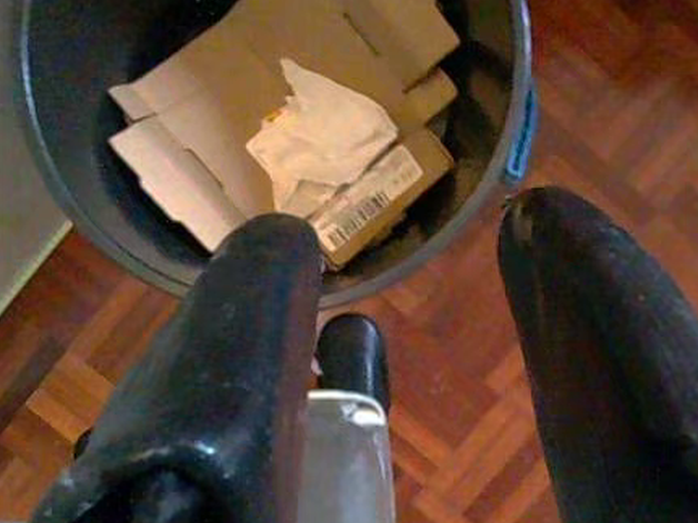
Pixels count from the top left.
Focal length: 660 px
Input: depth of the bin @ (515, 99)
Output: 35.5 cm
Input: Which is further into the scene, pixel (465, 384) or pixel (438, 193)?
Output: pixel (465, 384)
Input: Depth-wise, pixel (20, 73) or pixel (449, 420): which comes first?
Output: pixel (20, 73)
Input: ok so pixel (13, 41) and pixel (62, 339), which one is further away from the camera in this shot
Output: pixel (62, 339)
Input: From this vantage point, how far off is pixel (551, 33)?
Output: 64.1 cm
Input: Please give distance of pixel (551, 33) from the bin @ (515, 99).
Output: 33.6 cm
